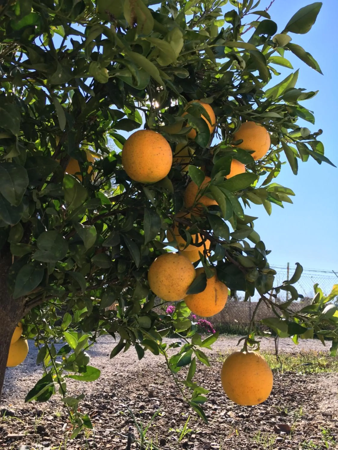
**I'm about to grab the ripe orange at (x=246, y=378). How wide is it? Answer in a sentence.**
The ripe orange at (x=246, y=378) is roughly 0.085 metres across.

**How far is the ripe orange at (x=246, y=378) located from the green leaf at (x=304, y=56)? Answer in a sentence.**
From the ripe orange at (x=246, y=378) to the green leaf at (x=304, y=56) it is 0.519 metres.

**what depth is the ripe orange at (x=246, y=378) at
Answer in a sentence.**
The range from the camera to the ripe orange at (x=246, y=378) is 0.961 metres.

